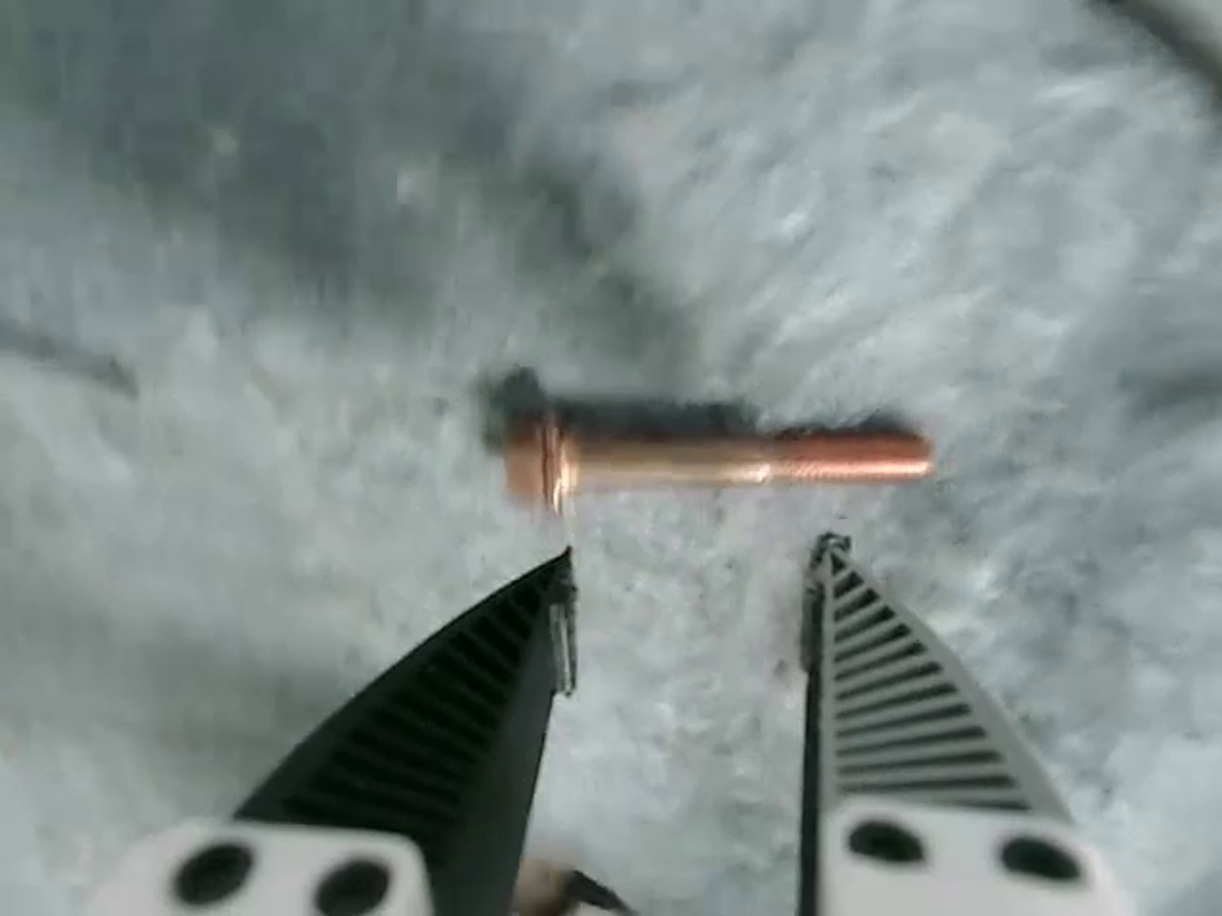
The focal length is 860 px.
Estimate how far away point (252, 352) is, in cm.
16.2
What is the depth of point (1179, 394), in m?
0.153
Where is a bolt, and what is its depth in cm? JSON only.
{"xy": [716, 460], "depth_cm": 16.1}
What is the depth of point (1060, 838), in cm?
7.1
